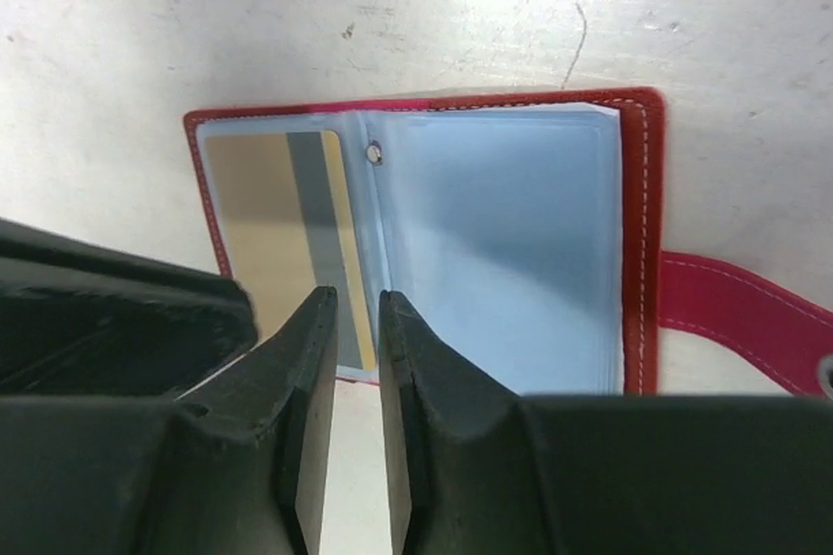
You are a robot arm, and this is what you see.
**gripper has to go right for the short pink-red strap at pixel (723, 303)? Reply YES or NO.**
YES

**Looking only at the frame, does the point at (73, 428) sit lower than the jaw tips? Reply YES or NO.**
YES

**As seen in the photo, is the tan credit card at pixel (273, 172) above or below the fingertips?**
Above

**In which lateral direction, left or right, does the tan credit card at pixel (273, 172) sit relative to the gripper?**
Left

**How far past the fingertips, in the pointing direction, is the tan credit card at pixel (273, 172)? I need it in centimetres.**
5.8 cm

